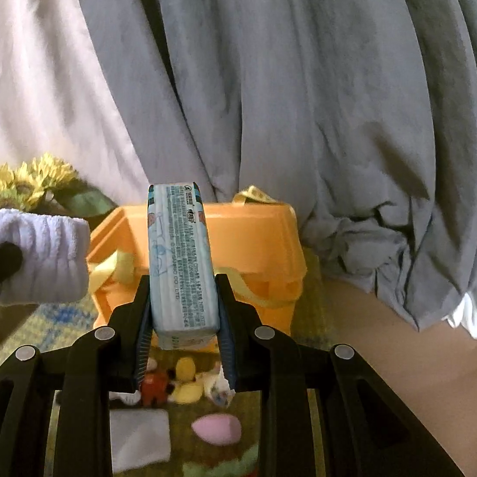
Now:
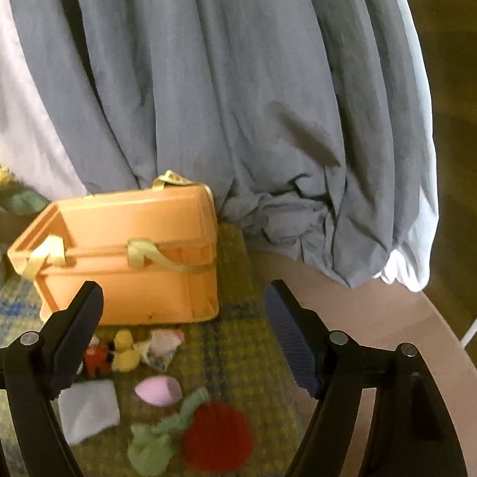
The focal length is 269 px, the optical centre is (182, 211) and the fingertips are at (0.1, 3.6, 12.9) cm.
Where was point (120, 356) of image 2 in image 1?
[181, 387]
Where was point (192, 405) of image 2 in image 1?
[256, 453]
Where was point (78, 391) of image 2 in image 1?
[129, 419]
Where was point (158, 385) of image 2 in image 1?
[219, 424]
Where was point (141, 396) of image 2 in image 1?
[197, 433]
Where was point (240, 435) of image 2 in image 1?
out of view
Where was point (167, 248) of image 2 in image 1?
[253, 280]
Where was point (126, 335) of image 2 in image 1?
[188, 363]
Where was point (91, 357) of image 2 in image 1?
[148, 385]
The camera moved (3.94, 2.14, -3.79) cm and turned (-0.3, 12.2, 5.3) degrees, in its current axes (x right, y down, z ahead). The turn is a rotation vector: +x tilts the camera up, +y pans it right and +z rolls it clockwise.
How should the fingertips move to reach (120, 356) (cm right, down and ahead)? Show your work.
Same point in image 1: (181, 387)
Lens distortion: too large to triangulate
Depth ~ 29.1 cm
Right of the camera ~ -7.8 cm
Down from the camera ~ 17.9 cm
From the fingertips = (right, down, depth) - fingertips = (-7.8, 17.9, 29.1) - (0.1, 3.6, 12.9) = (-7.9, 14.3, 16.2) cm
Is that point where the fingertips would close? no
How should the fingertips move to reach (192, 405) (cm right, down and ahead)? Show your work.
Same point in image 1: (256, 453)
Lens distortion: too large to triangulate
Depth ~ 20.5 cm
Right of the camera ~ 0.9 cm
Down from the camera ~ 18.4 cm
From the fingertips = (right, down, depth) - fingertips = (0.9, 18.4, 20.5) - (0.1, 3.6, 12.9) = (0.8, 14.8, 7.6) cm
Is that point where the fingertips would close? no
